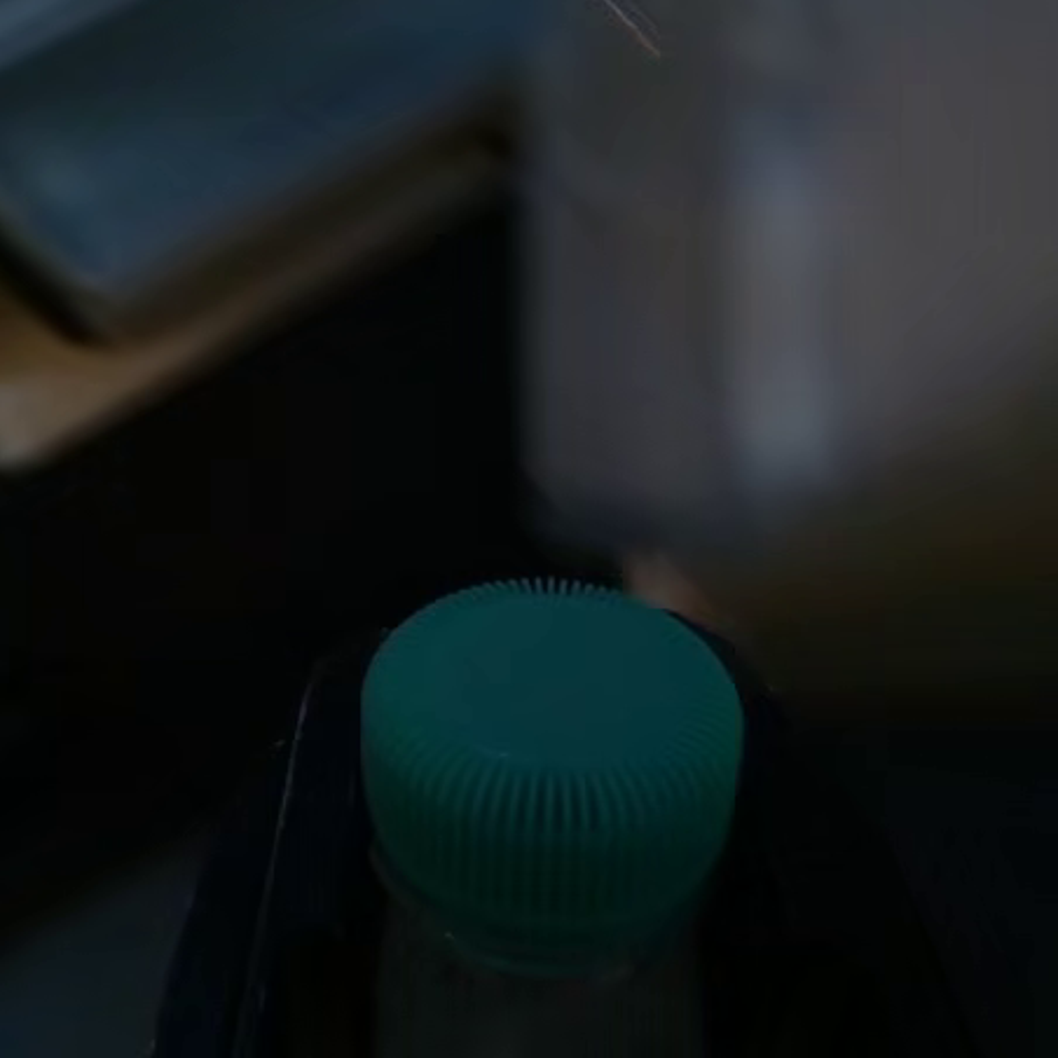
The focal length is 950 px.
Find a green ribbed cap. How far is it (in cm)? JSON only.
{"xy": [553, 729], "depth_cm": 6.5}
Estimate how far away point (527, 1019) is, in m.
0.07
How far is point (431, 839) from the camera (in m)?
0.06
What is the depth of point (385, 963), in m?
0.07
